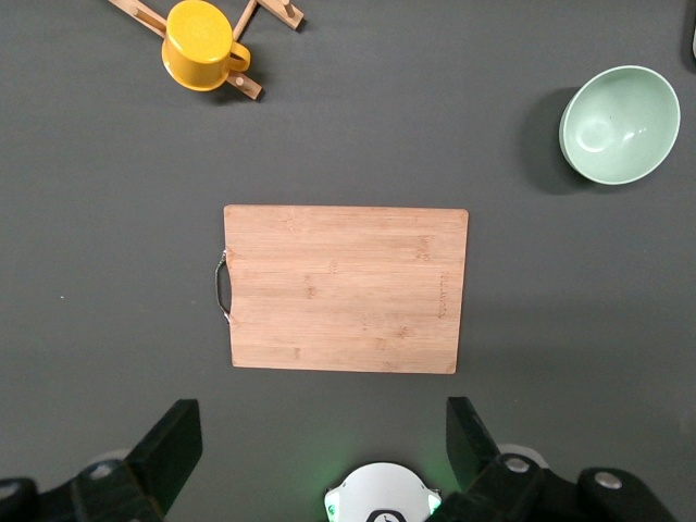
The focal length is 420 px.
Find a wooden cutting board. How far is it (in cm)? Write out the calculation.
Position in the image: (349, 288)
Edges: (232, 286), (461, 291)
Apparent span = sqrt((461 - 232)^2 + (291 - 286)^2) = 229 px
True span: about 32.4 cm
Distance = focal length * true span / apparent span = 420 * 32.4 / 229 = 59.4 cm
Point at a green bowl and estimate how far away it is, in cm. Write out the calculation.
Position in the image: (620, 124)
Edges: (582, 87), (659, 164)
Apparent span = sqrt((659 - 582)^2 + (164 - 87)^2) = 109 px
True span: about 13.2 cm
Distance = focal length * true span / apparent span = 420 * 13.2 / 109 = 50.9 cm
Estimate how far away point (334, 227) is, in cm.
57.6
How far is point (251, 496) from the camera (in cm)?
69.4
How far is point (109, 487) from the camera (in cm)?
9.8
